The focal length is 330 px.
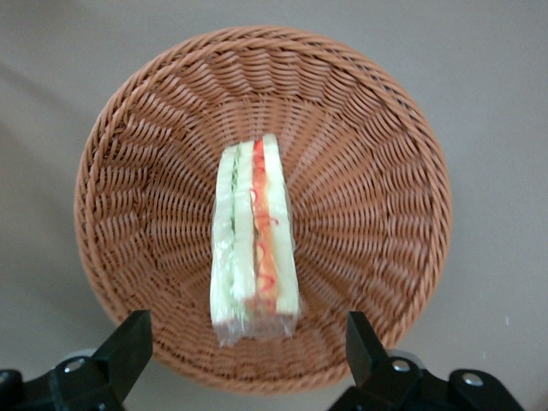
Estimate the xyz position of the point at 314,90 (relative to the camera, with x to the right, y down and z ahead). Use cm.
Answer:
(3.1, -9.5, 26.4)

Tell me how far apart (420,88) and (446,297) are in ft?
0.645

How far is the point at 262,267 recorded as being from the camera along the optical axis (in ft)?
0.650

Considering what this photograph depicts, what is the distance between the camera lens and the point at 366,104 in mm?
251

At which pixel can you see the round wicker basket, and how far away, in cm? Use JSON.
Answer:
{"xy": [360, 171], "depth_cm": 28.7}

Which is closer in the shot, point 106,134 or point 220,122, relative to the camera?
point 106,134

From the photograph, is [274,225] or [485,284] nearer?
[274,225]

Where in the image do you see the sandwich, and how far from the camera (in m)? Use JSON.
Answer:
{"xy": [255, 241], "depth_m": 0.209}

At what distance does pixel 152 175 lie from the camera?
0.296 meters

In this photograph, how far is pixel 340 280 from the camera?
0.307 m

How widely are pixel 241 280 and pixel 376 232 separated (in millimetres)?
153

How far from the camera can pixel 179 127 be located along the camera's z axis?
11.22 inches

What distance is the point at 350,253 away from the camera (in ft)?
0.994

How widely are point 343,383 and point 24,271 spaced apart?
342mm

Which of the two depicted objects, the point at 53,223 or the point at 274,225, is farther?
the point at 53,223

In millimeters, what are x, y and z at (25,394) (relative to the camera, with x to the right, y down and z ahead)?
(-74, 55, 98)

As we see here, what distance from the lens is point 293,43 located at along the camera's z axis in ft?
0.756

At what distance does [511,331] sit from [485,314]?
0.106 feet

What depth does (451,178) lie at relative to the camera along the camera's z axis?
11.64 inches
